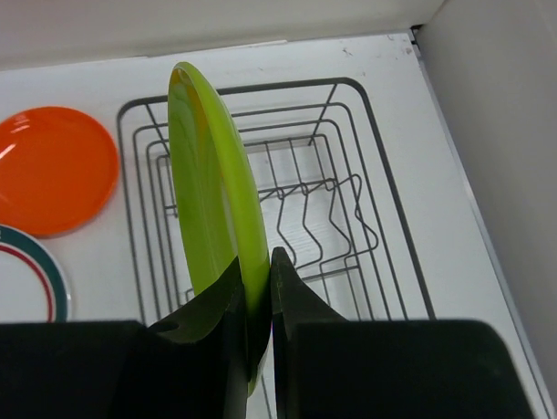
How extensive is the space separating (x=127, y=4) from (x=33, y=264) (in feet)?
0.98

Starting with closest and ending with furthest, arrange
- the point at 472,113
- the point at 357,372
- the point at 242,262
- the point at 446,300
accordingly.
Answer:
the point at 357,372
the point at 242,262
the point at 446,300
the point at 472,113

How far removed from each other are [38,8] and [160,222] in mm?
258

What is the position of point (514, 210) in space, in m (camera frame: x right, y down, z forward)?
(0.317, 0.001, 0.481)

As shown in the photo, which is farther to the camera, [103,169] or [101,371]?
[103,169]

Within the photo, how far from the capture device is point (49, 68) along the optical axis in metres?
0.44

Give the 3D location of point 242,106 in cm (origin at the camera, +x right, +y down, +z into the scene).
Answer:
(-4.8, -13.5, 47.1)

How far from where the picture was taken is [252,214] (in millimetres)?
112

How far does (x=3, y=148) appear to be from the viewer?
0.40 m

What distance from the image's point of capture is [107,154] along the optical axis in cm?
41.3

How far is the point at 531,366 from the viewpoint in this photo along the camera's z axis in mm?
452

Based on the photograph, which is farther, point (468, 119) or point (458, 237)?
point (468, 119)

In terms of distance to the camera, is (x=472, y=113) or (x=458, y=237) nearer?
(x=458, y=237)

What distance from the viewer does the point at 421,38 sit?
574 millimetres

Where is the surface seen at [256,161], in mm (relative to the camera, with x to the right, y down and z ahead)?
(-28, -61, 455)

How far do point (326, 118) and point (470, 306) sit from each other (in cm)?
30.7

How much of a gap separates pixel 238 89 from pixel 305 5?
0.661 ft

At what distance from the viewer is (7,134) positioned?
0.40 meters

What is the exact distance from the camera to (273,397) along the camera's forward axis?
3.0 cm

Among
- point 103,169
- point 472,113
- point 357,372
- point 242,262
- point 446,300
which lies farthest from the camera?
point 472,113

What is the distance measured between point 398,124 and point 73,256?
17.52 inches

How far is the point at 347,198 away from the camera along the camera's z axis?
1.521 ft

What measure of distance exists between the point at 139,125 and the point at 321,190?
23.9 centimetres
